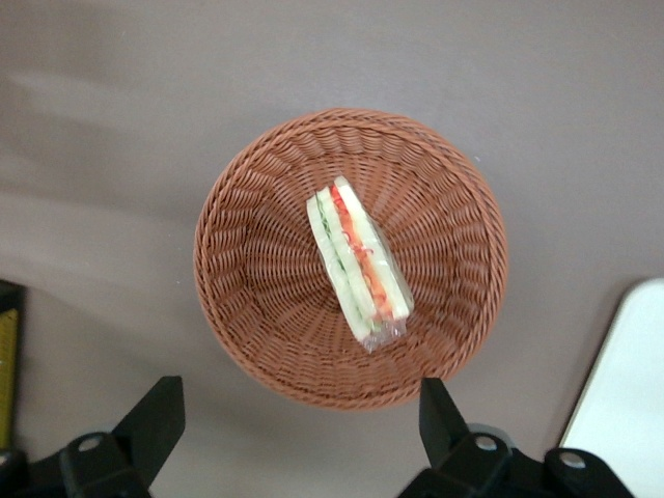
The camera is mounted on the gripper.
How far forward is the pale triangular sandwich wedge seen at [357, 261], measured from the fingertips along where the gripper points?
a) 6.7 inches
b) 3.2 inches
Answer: a
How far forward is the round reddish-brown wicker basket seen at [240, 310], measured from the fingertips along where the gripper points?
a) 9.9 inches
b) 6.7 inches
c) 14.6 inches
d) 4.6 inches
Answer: a
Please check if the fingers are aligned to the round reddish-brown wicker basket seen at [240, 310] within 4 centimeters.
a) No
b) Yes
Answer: a
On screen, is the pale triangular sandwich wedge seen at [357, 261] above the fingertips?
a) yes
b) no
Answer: a
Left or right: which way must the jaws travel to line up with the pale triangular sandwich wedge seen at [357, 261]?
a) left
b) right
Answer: b
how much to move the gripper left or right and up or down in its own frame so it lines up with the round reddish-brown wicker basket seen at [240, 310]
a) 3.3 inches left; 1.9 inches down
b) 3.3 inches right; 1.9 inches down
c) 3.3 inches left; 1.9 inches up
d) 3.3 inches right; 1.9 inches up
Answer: a
